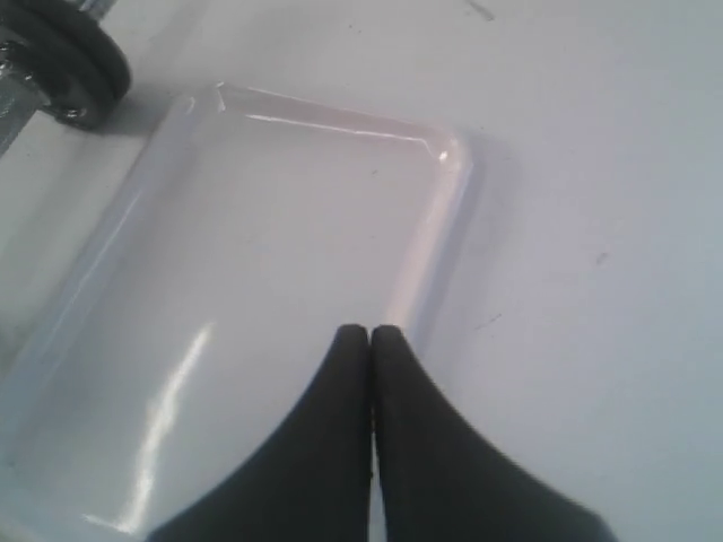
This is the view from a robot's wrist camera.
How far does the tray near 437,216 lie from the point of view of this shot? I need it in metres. approx. 0.310 metres
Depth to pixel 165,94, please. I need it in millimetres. approx. 386 millimetres
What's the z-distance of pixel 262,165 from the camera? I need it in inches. approx. 13.5 inches
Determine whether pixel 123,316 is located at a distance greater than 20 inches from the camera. no
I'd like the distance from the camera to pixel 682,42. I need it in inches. approx. 13.5 inches
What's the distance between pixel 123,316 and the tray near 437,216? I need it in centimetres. approx. 18.3 centimetres
